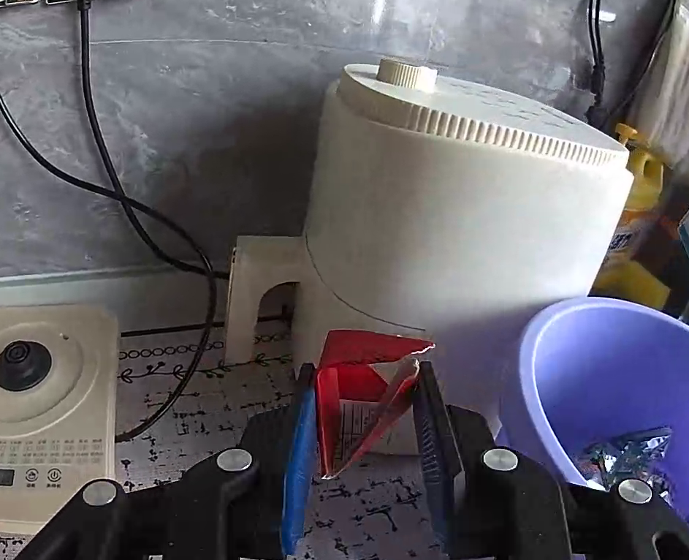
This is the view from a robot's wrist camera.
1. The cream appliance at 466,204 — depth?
Its depth is about 21.3 cm.
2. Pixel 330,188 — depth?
Its depth is about 26.2 cm.
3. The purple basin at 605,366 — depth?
Its depth is about 26.6 cm.
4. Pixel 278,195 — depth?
Its depth is about 41.8 cm.
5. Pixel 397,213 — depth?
Its depth is about 22.4 cm.
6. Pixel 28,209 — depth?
Its depth is about 32.7 cm.
